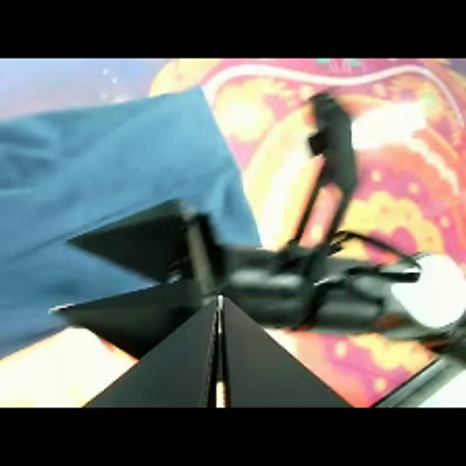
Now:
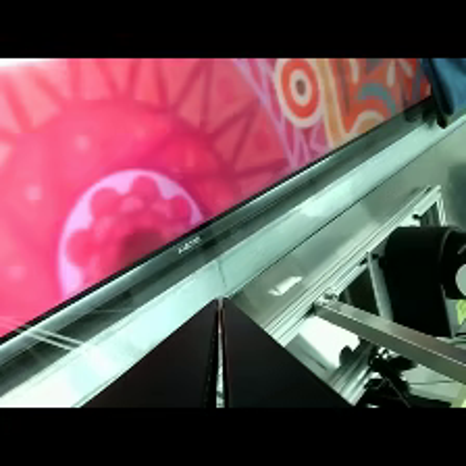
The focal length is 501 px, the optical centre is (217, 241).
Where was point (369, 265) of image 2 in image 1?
out of view
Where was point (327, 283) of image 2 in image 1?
out of view
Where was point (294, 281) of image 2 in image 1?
out of view
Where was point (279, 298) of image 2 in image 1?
out of view
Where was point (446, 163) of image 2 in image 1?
out of view
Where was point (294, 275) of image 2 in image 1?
out of view
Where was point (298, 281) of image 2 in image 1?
out of view
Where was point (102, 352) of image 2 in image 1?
out of view
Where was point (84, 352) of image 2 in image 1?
out of view
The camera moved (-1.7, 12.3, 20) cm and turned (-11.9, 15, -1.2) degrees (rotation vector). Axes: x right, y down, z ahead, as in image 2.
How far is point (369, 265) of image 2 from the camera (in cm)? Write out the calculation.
Same point in image 1: out of view, so can't triangulate
Estimated depth ≈ 62.0 cm
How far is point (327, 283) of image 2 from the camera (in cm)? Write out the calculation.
Same point in image 1: out of view, so can't triangulate
Estimated depth ≈ 56.5 cm
